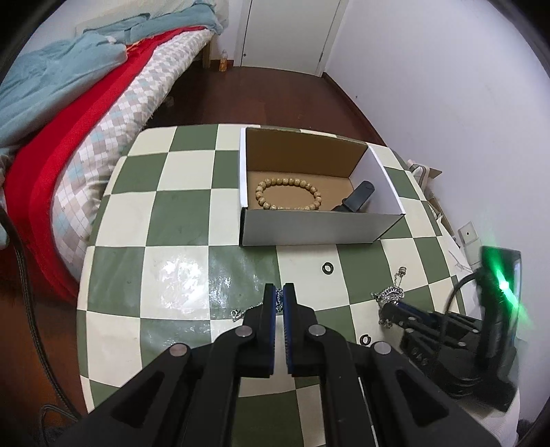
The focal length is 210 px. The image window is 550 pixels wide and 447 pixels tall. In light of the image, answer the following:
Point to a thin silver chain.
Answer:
[279, 298]

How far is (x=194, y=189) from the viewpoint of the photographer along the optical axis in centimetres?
25.8

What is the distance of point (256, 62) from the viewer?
161.7 centimetres

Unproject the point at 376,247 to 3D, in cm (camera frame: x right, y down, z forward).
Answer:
(13.9, 1.9, 27.0)

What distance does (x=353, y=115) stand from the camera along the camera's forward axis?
1.449 m

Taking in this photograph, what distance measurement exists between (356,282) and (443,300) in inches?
7.11

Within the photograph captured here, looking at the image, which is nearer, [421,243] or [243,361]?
[243,361]

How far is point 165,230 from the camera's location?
0.731ft

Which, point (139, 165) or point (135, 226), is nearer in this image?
point (135, 226)

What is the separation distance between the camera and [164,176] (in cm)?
26.0

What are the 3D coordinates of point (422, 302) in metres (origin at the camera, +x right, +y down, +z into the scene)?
(0.211, 0.099, 0.241)

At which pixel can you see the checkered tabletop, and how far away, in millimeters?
(179, 213), 237 millimeters

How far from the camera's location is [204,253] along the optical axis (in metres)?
0.220

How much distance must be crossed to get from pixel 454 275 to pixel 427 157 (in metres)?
0.868

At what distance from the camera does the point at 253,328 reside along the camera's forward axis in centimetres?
7.7

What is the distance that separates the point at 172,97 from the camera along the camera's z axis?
1080mm

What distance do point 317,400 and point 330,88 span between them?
2.309m

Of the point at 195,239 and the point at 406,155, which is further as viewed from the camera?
the point at 406,155

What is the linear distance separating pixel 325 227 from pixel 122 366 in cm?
26.2
